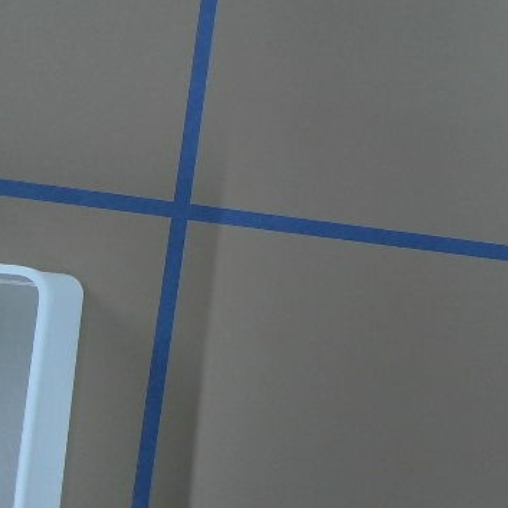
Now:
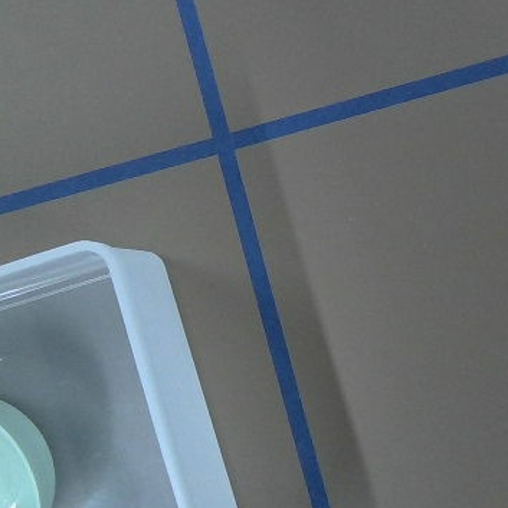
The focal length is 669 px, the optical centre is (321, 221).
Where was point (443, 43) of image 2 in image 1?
[397, 204]
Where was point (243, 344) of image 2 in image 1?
[123, 390]
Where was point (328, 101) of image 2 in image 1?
[284, 211]
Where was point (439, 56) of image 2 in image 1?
[389, 213]
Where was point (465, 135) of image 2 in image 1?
[384, 286]
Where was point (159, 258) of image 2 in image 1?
[80, 285]
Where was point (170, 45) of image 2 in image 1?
[170, 108]
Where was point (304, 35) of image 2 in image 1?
[287, 148]
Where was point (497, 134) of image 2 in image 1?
[410, 296]
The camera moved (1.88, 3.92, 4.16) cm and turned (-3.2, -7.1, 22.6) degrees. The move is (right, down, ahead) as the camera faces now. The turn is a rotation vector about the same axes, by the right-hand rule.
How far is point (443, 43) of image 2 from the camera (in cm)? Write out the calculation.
Match in image 1: (397, 204)
Lens distortion: small
Without the rotation = (397, 204) rotated by (3.2, 7.1, -22.6) degrees = (461, 122)
Disparity in y = 122 − 43 = 79 px
Pixels from centre = 122 − 221 = -99 px
Depth = (focal length × move down − pixels from centre × move ahead) / disparity = (669 × 3.92 − (-99) × 4.16) / 79 = (2622.48 − (-411.84)) / 79 = 3034.32 / 79 = 38.4 cm
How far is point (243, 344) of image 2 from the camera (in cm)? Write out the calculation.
Match in image 1: (123, 390)
Lens distortion: small
Without the rotation = (123, 390) rotated by (3.2, 7.1, -22.6) degrees = (280, 393)
Disparity in y = 393 − 344 = 49 px
Pixels from centre = 393 − 221 = 172 px
Depth = (focal length × move down − pixels from centre × move ahead) / disparity = (669 × 3.92 − 172 × 4.16) / 49 = (2622.48 − 715.52) / 49 = 1906.96 / 49 = 38.9 cm
